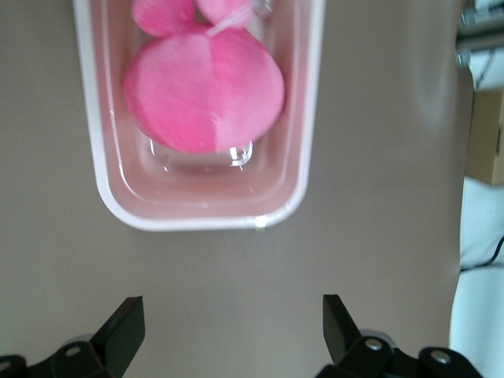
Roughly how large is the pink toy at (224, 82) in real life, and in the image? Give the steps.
True span ~ 17.5 cm
Edge pixels: (134, 117), (274, 63)
Span in the image = sqrt((274 - 134)**2 + (117 - 63)**2) = 150 px
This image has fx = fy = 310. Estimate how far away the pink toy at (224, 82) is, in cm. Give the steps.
Distance from the camera = focal length * true span / span in the image = 310 * 17.5 / 150 = 36.2 cm
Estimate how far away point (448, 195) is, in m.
0.58
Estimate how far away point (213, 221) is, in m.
0.35
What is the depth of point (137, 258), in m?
0.50
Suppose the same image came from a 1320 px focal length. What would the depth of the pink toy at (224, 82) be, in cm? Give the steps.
Distance from the camera = focal length * true span / span in the image = 1320 * 17.5 / 150 = 154.0 cm
